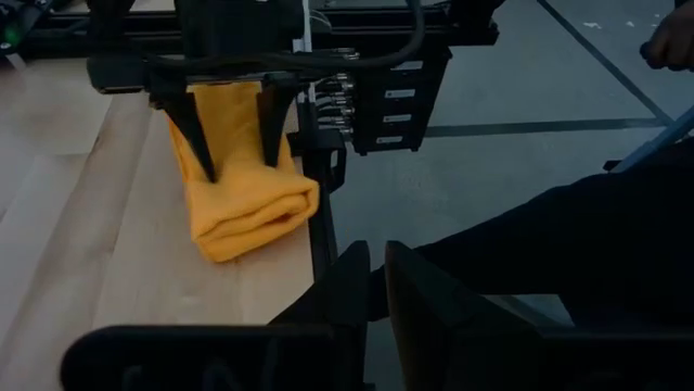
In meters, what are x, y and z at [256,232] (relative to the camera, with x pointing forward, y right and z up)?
(0.264, -0.070, -0.026)

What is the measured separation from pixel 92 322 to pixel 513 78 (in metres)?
2.026

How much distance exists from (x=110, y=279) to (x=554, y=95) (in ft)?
6.640

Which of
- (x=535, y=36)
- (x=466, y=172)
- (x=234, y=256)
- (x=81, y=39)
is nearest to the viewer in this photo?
(x=234, y=256)

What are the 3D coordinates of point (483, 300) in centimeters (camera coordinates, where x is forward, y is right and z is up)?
(6.8, 2.6, -2.0)

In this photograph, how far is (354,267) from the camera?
0.275 feet

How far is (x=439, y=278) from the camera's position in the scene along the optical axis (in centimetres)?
7.8

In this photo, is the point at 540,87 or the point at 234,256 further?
the point at 540,87

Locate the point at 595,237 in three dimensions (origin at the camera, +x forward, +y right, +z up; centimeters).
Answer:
(49.9, 35.4, -5.6)

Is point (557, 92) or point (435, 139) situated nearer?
point (435, 139)

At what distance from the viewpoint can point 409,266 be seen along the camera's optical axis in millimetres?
85

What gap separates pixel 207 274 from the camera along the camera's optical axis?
260 millimetres

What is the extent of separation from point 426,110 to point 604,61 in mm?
2086

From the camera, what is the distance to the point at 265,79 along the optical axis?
0.290 metres

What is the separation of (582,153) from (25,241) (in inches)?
70.53

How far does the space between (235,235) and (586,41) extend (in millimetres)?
2598

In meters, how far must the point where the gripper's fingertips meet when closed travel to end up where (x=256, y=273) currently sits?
0.177

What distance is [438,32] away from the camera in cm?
45.4

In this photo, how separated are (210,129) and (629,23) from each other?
3018mm

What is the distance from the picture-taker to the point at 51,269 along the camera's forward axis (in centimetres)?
25.3

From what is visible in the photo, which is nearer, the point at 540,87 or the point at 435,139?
the point at 435,139

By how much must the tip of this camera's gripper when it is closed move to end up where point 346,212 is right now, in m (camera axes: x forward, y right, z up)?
(1.144, -0.021, -0.030)

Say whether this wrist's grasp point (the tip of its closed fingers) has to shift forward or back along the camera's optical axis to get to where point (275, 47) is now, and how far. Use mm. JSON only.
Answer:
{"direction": "forward", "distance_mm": 125}

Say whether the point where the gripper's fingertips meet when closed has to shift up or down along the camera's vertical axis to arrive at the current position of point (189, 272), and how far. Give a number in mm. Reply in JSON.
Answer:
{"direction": "down", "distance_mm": 36}

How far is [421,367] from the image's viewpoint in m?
0.073

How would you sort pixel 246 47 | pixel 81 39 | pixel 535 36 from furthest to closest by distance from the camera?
pixel 535 36 → pixel 81 39 → pixel 246 47

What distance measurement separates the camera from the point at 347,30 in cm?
44.4
